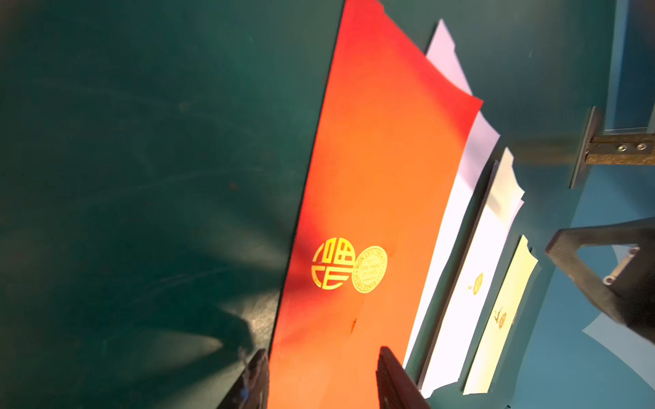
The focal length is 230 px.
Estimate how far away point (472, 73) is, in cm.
14.9
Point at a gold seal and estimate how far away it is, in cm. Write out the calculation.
Location: (368, 269)
Edges: (358, 291), (380, 247)
Apparent size = sqrt((380 - 358)**2 + (291 - 247)**2) = 49 px
Real size ~ 2.7 cm
Distance = focal length * real size / apparent size = 230 * 2.7 / 49 = 12.7 cm
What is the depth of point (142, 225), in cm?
6.7
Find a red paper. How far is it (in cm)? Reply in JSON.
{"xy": [383, 177], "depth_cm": 12.1}
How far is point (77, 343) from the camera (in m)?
0.064
